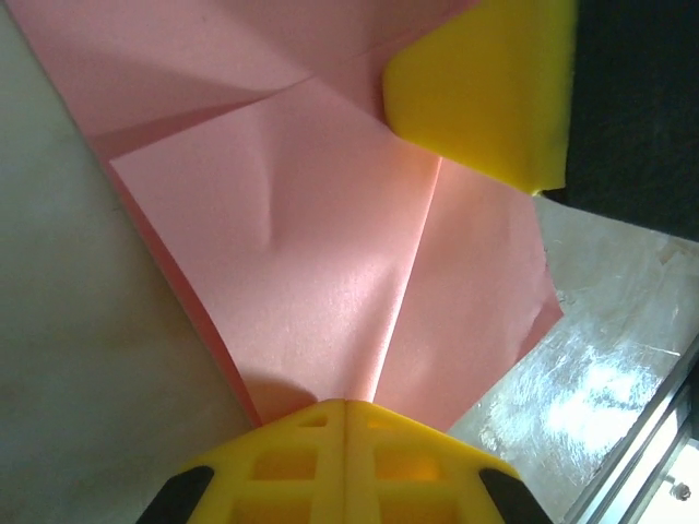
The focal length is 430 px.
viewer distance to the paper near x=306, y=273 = 88 mm
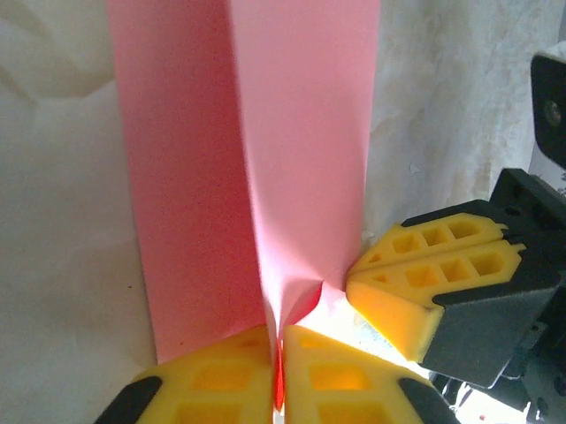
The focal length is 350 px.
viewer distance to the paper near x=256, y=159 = 95 mm
